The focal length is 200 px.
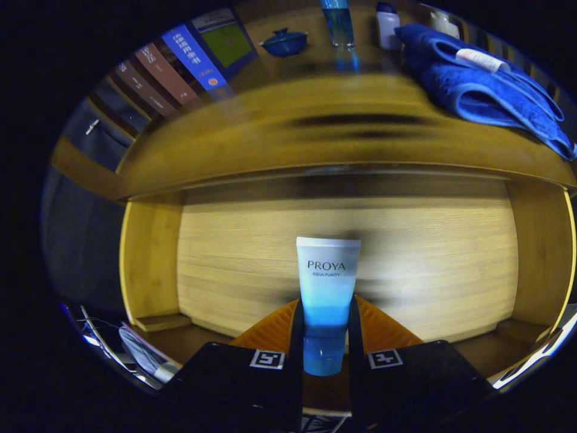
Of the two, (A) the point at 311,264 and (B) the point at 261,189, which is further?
(B) the point at 261,189

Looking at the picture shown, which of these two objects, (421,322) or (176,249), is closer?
(421,322)

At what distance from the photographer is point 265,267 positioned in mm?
169

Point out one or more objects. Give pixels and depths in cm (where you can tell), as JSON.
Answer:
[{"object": "open wooden drawer", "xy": [421, 270], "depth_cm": 12.2}, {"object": "white-to-blue cosmetic tube", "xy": [328, 288], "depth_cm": 10.6}, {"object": "white bottle", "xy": [387, 25]}, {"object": "blue bottle", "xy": [339, 24]}, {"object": "wooden countertop", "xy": [324, 132]}, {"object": "blue towel", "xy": [481, 85]}]

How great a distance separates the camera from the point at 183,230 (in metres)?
0.218

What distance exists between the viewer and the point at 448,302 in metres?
0.106

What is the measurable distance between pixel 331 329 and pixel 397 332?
0.049 m

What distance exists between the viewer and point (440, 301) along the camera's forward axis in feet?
0.358

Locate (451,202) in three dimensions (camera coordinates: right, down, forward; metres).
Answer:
(0.134, -0.016, 0.123)

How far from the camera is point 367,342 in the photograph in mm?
66

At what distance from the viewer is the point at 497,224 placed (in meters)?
0.100

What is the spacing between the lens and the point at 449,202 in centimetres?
12.4

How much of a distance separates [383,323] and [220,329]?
0.577 ft

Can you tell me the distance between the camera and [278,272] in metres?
0.164

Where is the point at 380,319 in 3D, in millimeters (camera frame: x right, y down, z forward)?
(48, 67, 88)

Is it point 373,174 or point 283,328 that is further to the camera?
point 373,174

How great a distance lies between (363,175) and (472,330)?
0.656 feet

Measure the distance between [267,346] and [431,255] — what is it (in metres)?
0.137
